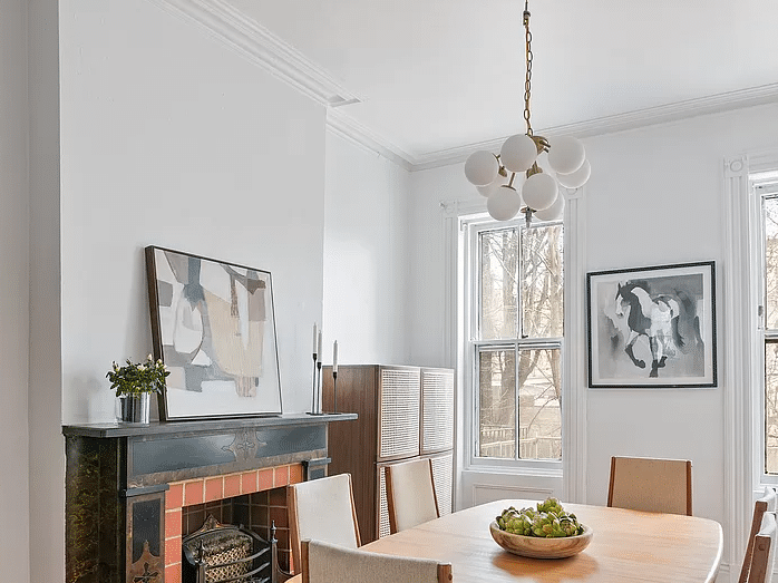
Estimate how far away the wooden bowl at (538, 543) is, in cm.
217.0
